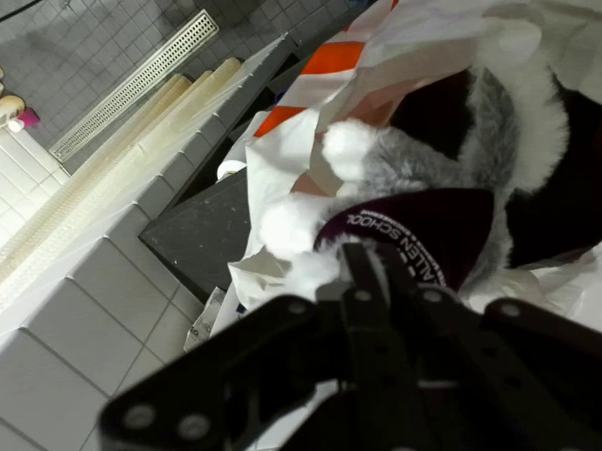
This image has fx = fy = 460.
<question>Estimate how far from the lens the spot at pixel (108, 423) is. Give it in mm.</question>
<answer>About 78 mm</answer>
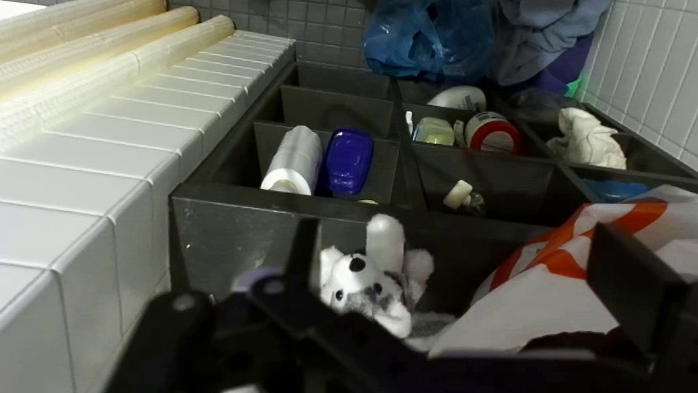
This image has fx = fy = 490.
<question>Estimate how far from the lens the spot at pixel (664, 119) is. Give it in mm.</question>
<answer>About 996 mm</answer>
